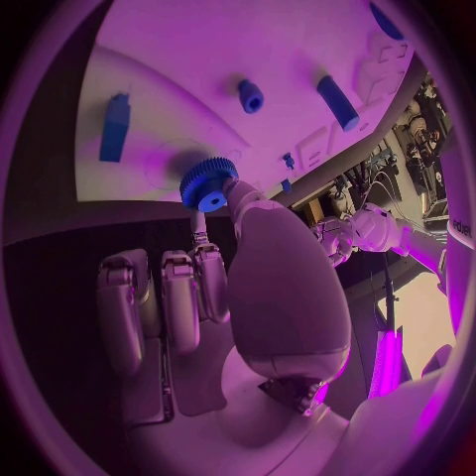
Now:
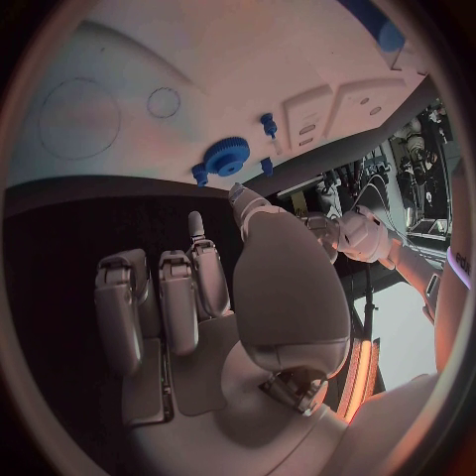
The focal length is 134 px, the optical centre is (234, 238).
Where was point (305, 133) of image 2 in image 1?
[313, 158]
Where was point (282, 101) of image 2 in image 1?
[296, 144]
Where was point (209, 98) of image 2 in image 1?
[255, 152]
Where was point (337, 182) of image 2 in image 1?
[348, 185]
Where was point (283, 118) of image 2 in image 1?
[297, 154]
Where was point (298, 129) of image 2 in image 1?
[308, 157]
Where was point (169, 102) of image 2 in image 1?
[233, 157]
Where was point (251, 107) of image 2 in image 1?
[277, 152]
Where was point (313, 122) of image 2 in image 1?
[318, 150]
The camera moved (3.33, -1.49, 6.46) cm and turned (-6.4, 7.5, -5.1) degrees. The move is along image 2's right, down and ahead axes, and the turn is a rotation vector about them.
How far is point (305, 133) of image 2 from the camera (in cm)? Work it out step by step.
Same point in image 1: (313, 158)
Lens distortion: too large to triangulate
Depth ≈ 14.8 cm
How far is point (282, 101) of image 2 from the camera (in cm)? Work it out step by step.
Same point in image 1: (296, 144)
Lens distortion: too large to triangulate
Depth ≈ 9.8 cm
